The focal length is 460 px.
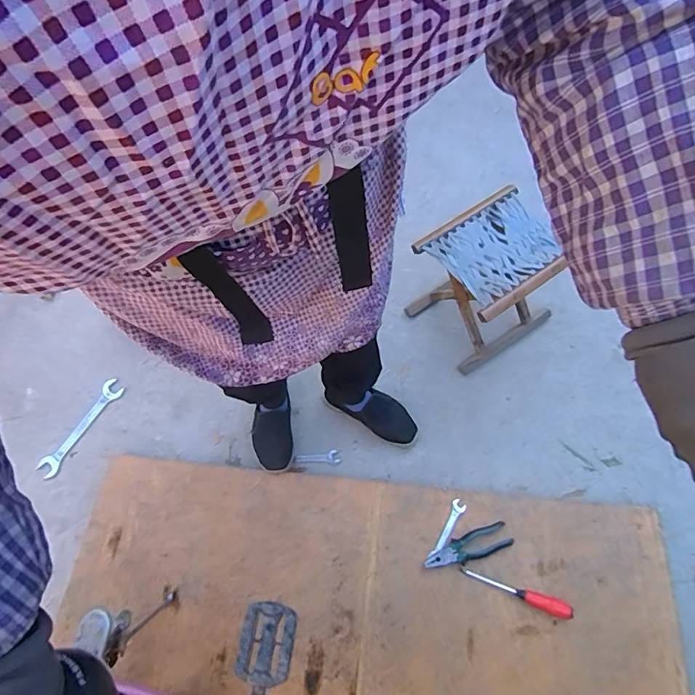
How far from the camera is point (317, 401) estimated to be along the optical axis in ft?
3.856

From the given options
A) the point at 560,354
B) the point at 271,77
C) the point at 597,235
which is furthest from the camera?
the point at 560,354

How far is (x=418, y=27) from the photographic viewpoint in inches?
6.88

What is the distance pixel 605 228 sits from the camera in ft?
0.834

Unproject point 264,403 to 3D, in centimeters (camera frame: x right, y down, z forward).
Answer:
(-20.5, 13.7, 112.9)

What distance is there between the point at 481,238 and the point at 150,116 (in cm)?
99.8

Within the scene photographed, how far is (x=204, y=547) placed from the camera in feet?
3.370

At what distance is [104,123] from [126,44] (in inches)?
0.84

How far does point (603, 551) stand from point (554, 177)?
954mm

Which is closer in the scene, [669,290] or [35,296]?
[669,290]

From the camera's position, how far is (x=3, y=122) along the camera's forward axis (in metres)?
0.109

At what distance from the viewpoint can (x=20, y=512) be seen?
12.37 inches

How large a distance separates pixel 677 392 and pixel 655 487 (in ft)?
3.205

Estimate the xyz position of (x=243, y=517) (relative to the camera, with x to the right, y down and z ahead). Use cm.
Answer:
(-23.9, 39.1, 105.6)

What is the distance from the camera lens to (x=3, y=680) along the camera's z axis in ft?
1.000

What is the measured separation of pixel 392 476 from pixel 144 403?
26.80 inches

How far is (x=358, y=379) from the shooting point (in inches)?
41.12

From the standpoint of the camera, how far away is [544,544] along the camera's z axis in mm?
977

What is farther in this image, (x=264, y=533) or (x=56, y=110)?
(x=264, y=533)

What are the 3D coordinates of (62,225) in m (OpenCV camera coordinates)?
(-0.097, -0.042, 0.155)

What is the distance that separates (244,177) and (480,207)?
0.993 m

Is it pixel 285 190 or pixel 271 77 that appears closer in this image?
pixel 271 77

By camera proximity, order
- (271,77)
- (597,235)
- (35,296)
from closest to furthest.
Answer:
(271,77)
(597,235)
(35,296)
